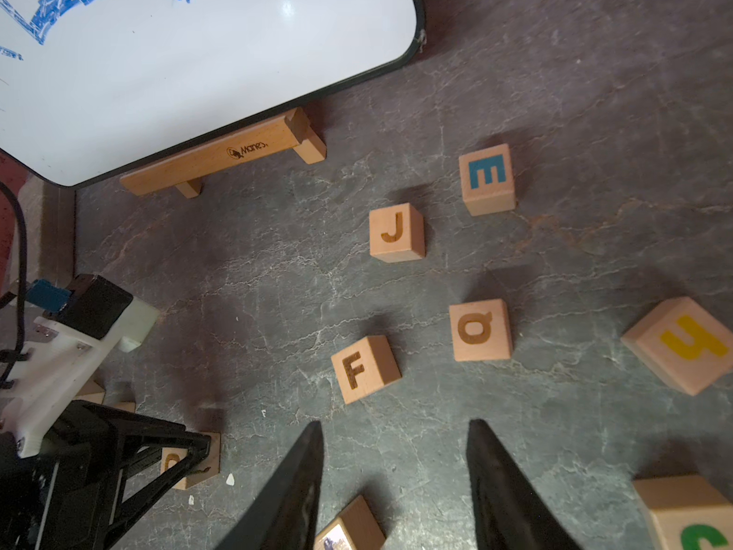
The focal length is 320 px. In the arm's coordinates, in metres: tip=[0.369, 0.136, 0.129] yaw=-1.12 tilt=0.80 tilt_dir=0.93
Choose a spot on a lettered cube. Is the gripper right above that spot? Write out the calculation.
Lettered cube: at (479, 319)
Spot straight below the gripper: (471, 390)
Error right in the image ≈ 0.012 m
Error up in the image ≈ 0.040 m
Image right, in the arm's axes = (cos(yaw), sin(yaw)) = (cos(-1.12), sin(-1.12)) = (0.436, -0.900)
Image up, in the arm's axes = (-sin(yaw), cos(yaw)) = (0.900, 0.436)
Move = error right × image right + error up × image up = 0.012 × (0.436, -0.900) + 0.040 × (0.900, 0.436) = (0.041, 0.007) m
Goal = tip + move = (0.369, 0.136) + (0.041, 0.007) = (0.410, 0.143) m
Distance to move = √(0.041² + 0.007²) = 0.042 m
Lined up (within 0.02 m)? 0.042 ≥ 0.02, so no
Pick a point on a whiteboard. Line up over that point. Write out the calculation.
Whiteboard: at (91, 76)
Spot straight below the gripper: (471, 390)
Error right in the image ≈ -0.241 m
Error up in the image ≈ 0.200 m
Image right, in the arm's axes = (cos(yaw), sin(yaw)) = (cos(-1.12), sin(-1.12)) = (0.436, -0.900)
Image up, in the arm's axes = (-sin(yaw), cos(yaw)) = (0.900, 0.436)
Move = error right × image right + error up × image up = -0.241 × (0.436, -0.900) + 0.200 × (0.900, 0.436) = (0.075, 0.304) m
Goal = tip + move = (0.369, 0.136) + (0.075, 0.304) = (0.444, 0.440) m
Distance to move = √(0.075² + 0.304²) = 0.313 m
Already lined up (within 0.02 m)? 0.313 ≥ 0.02, so no
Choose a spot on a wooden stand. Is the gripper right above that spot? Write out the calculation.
Wooden stand: at (285, 131)
Spot straight below the gripper: (471, 390)
Error right in the image ≈ -0.108 m
Error up in the image ≈ 0.159 m
Image right, in the arm's axes = (cos(yaw), sin(yaw)) = (cos(-1.12), sin(-1.12)) = (0.436, -0.900)
Image up, in the arm's axes = (-sin(yaw), cos(yaw)) = (0.900, 0.436)
Move = error right × image right + error up × image up = -0.108 × (0.436, -0.900) + 0.159 × (0.900, 0.436) = (0.096, 0.167) m
Goal = tip + move = (0.369, 0.136) + (0.096, 0.167) = (0.465, 0.303) m
Distance to move = √(0.096² + 0.167²) = 0.193 m
Lined up (within 0.02 m)? 0.193 ≥ 0.02, so no
